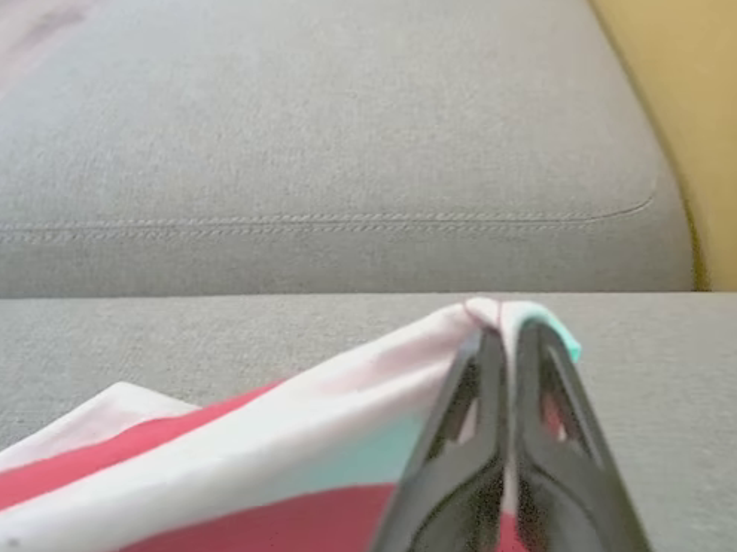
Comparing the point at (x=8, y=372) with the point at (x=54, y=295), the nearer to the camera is the point at (x=8, y=372).
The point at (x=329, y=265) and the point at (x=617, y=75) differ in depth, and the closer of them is the point at (x=329, y=265).
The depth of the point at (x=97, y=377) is 32.2 cm.
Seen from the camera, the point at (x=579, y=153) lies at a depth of 51.6 cm.
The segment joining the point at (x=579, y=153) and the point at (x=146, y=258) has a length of 30.1 cm.
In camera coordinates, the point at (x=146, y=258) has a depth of 50.2 cm.
